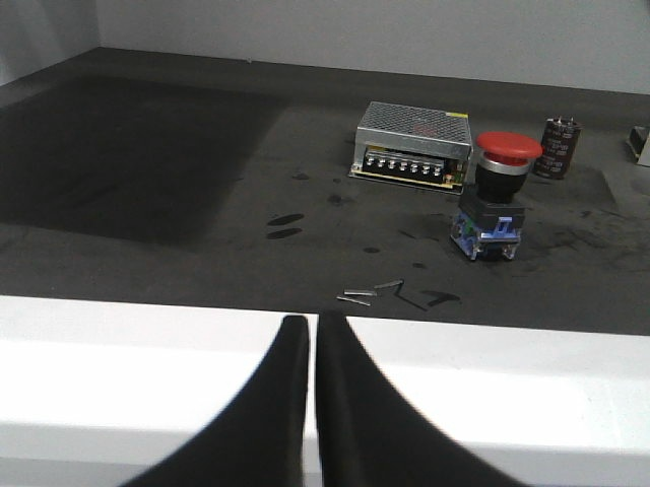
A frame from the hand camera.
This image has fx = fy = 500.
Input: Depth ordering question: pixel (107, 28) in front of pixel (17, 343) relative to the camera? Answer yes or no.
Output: No.
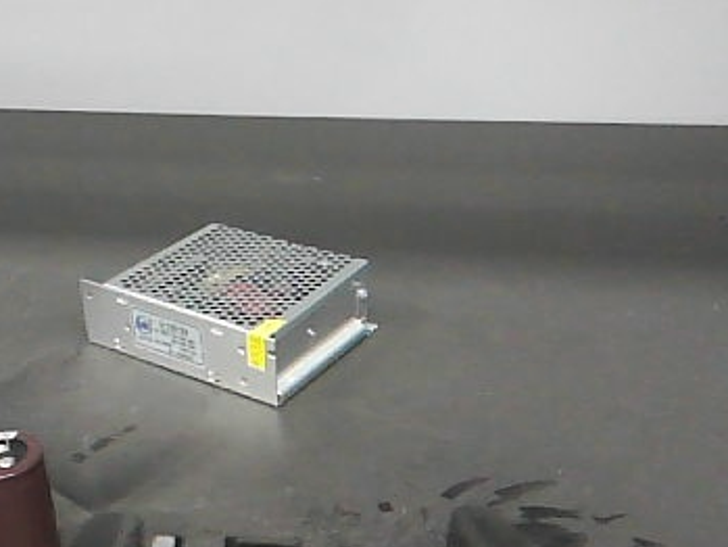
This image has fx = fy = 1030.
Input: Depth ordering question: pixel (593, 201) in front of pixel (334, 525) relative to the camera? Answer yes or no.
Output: No.
